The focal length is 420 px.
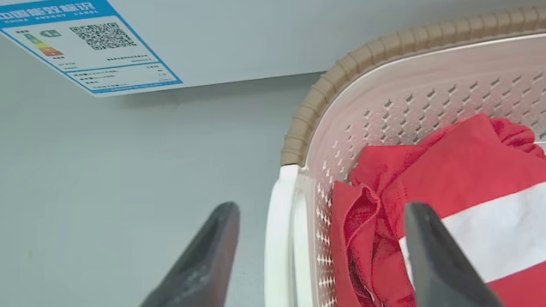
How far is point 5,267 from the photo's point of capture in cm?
34.2

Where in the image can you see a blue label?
[80, 43]

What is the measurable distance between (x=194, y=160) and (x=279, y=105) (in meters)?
0.08

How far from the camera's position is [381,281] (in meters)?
0.21

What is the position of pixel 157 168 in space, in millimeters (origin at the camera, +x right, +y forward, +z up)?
(-93, 352, -13)

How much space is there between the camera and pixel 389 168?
0.759 feet

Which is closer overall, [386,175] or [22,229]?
[386,175]

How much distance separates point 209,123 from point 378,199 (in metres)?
0.18

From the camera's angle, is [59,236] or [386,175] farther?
[59,236]

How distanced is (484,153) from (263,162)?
0.581 ft

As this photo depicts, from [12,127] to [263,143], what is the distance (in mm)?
217

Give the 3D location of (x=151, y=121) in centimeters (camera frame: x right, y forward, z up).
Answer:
(-10.1, 36.6, 2.6)

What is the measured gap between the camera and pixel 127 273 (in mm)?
327

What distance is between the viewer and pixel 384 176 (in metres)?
0.23

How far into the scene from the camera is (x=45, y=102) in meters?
0.38

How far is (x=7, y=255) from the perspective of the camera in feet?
1.13

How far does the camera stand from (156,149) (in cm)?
35.8

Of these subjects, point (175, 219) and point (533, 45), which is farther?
point (175, 219)
